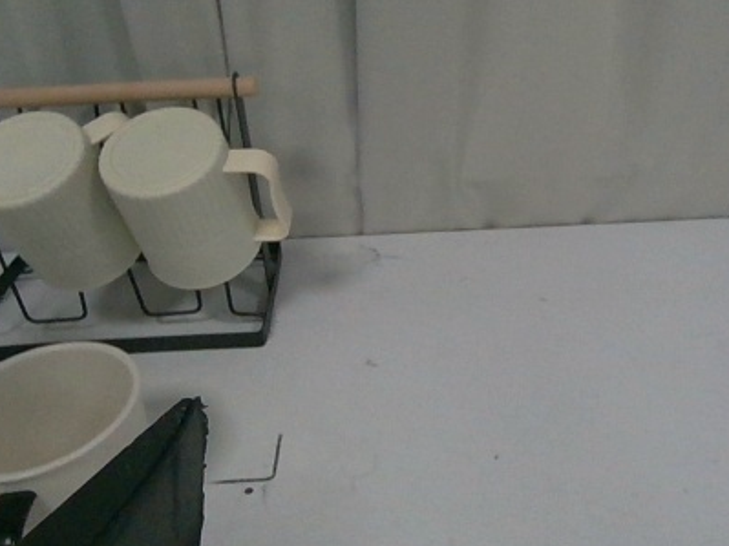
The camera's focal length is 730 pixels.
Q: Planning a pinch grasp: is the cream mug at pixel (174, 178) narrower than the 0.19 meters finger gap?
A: yes
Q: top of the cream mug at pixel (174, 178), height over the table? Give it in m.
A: Its top is 0.165 meters up.
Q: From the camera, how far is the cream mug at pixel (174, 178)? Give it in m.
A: About 0.418 meters.
